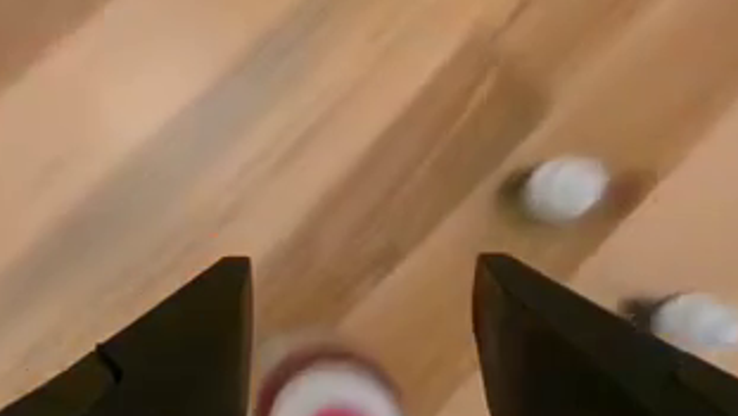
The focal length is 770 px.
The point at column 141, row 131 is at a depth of 25 centimetres.
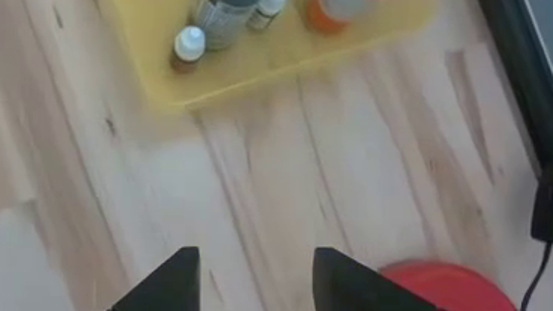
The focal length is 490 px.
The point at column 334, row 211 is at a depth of 34 centimetres.
